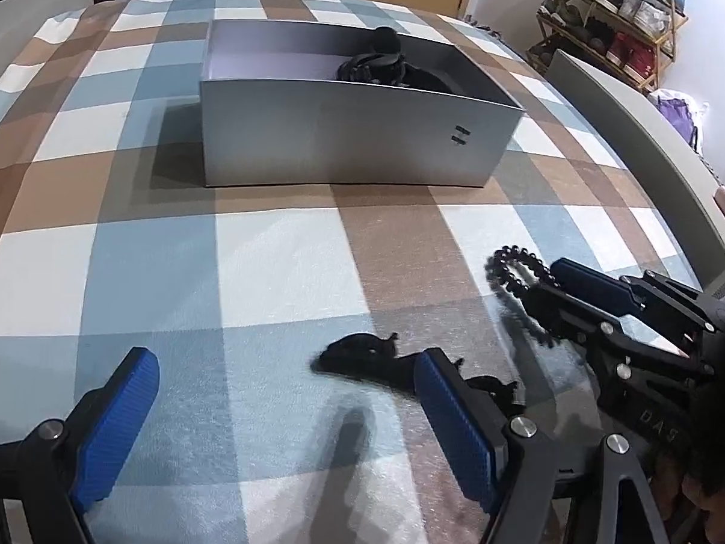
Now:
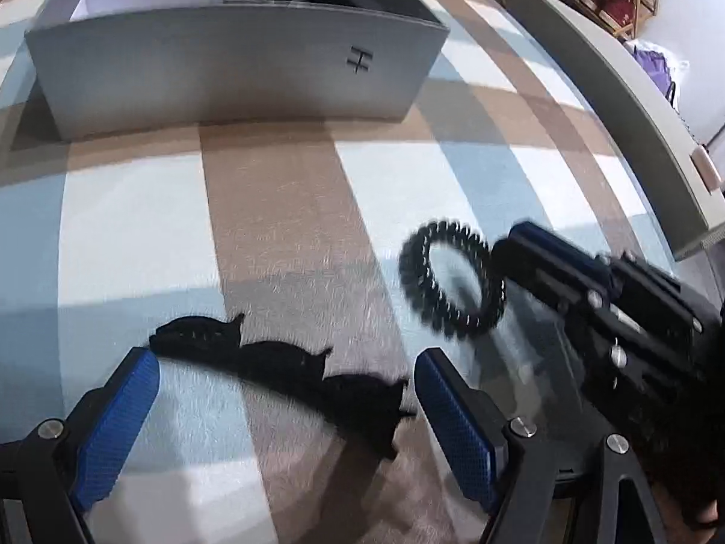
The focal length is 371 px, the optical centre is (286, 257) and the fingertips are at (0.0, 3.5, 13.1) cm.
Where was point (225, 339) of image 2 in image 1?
[381, 354]
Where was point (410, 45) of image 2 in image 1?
[496, 125]
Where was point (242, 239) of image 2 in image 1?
[382, 279]
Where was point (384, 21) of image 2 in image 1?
[480, 105]
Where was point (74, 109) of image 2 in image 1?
[227, 159]
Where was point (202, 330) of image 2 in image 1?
[364, 346]
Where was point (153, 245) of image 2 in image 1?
[309, 280]
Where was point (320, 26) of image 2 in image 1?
[434, 109]
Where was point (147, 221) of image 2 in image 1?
[300, 260]
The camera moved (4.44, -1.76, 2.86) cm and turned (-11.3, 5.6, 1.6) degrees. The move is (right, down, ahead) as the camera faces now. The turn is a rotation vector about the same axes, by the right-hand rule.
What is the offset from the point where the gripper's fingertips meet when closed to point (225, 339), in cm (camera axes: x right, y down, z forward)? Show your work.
In image 1: (381, 354)
Lens distortion: small
With the camera's turn undone = (381, 354) rotated by (11.3, -5.6, -1.6) degrees = (342, 276)
Shift in x = 342 - 225 = 117 px
Pixels from centre = 342 - 286 = 56 px
Depth = (focal length * move right - pixels from centre * move ahead) / shift = (371 * 4.44 - 56 * 2.86) / 117 = (1647.24 - 160.16) / 117 = 1487.08 / 117 = 12.7 cm
Right of the camera = (x - centre x) * depth / focal length = (225 - 286) * 12.7 / 371 = -2.1 cm
Down from the camera = (y - centre y) * depth / focal length = (339 - 257) * 12.7 / 371 = 2.8 cm
From the fingertips = (right, down, depth) - fingertips = (-2.1, 2.8, 12.7) - (0.0, 3.5, 13.1) = (-2.1, -0.7, -0.4) cm
Between the fingers? maybe
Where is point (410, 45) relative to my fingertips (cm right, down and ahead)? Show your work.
In image 1: (496, 125)
Lens distortion: too large to triangulate
Depth by eye ~ 14.0 cm
Right of the camera ~ 5.5 cm
Down from the camera ~ -9.5 cm
From the fingertips = (right, down, depth) - fingertips = (5.5, -9.5, 14.0) - (0.0, 3.5, 13.1) = (5.5, -13.0, 0.9) cm
Between the fingers? no
